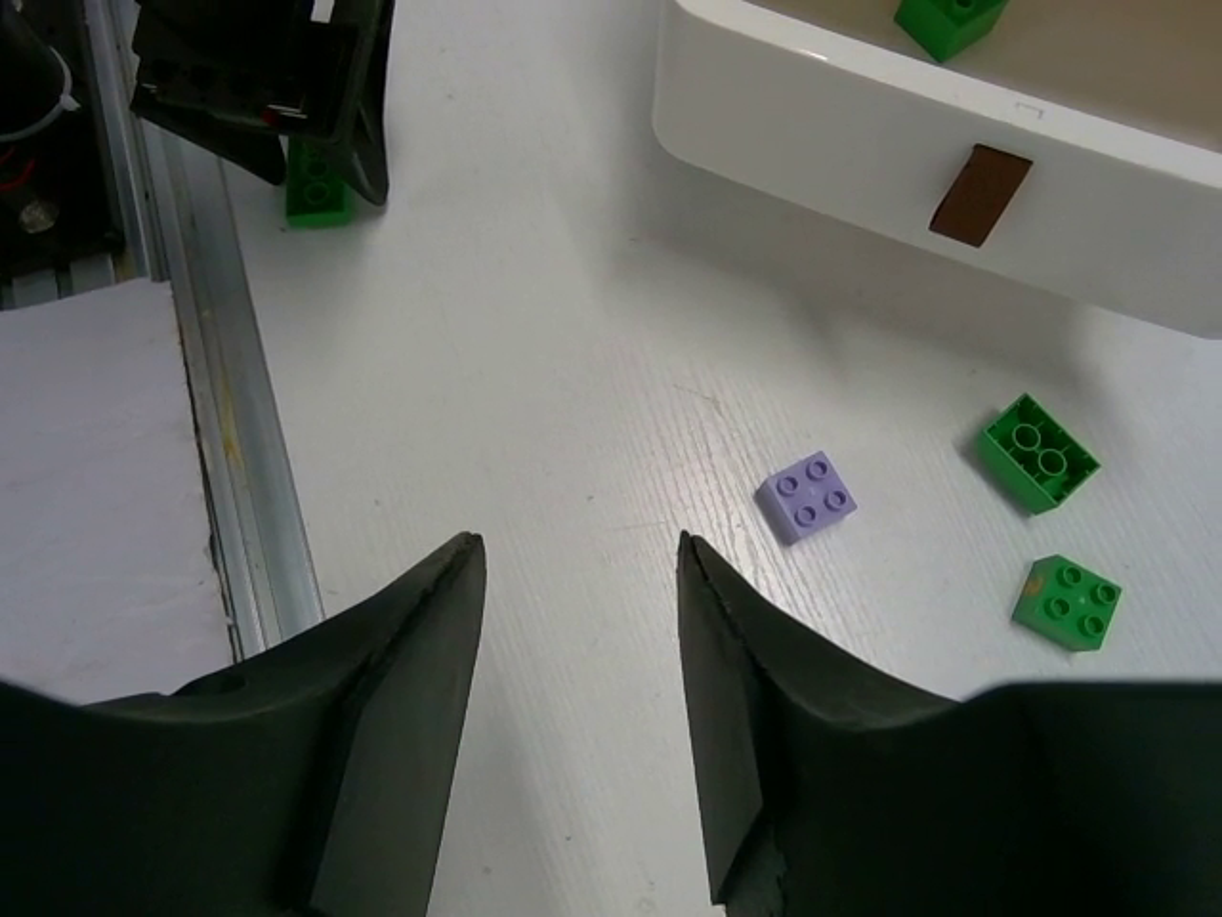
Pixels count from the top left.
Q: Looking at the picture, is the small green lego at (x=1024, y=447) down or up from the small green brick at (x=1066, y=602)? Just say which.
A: Up.
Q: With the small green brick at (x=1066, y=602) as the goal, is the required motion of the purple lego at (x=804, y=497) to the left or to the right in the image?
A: Right.
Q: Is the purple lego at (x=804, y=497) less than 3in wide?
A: Yes.
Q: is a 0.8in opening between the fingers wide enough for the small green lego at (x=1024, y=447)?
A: No.
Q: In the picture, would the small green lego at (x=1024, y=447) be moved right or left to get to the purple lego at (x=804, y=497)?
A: Left.
